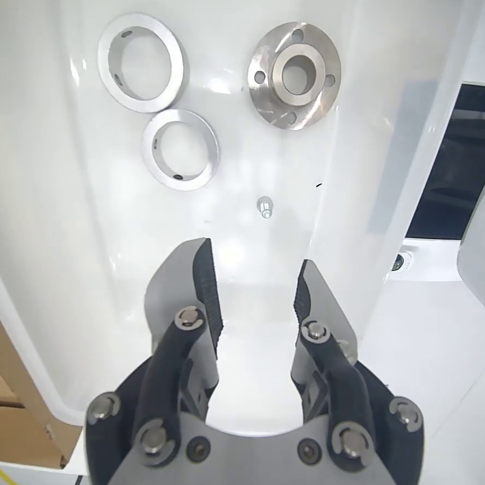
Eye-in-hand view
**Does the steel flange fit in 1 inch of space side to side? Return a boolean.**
False

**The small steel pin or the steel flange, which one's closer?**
The steel flange is the nearer one.

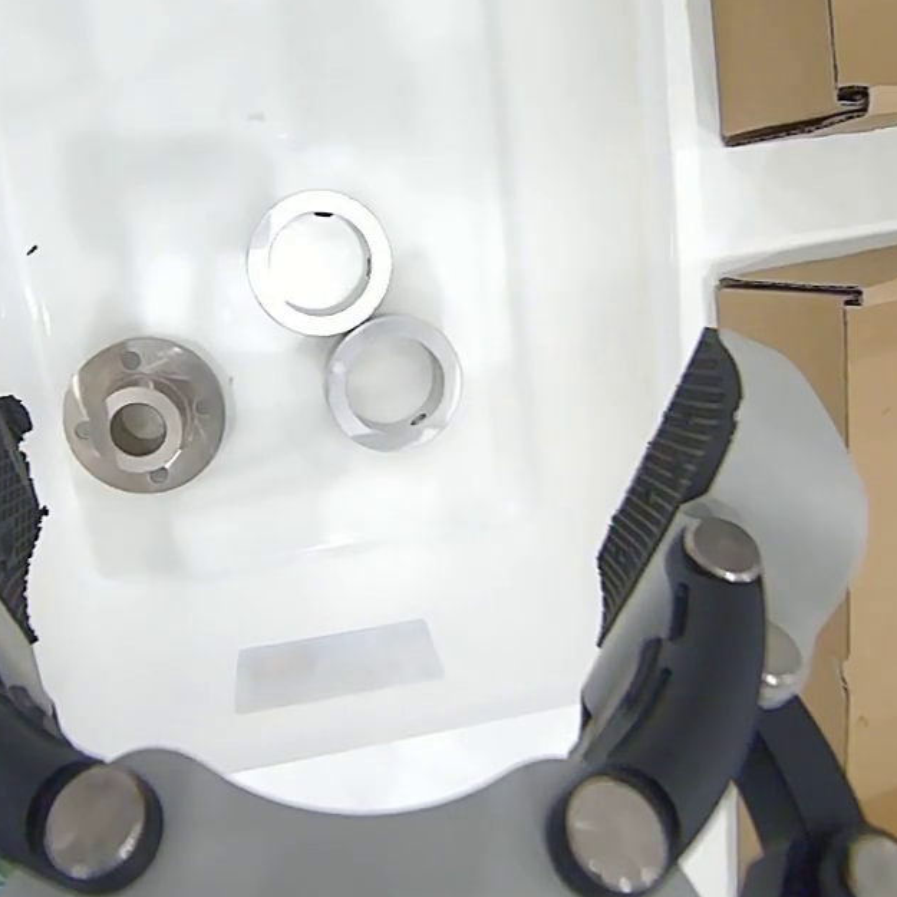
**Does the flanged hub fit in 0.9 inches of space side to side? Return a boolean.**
False

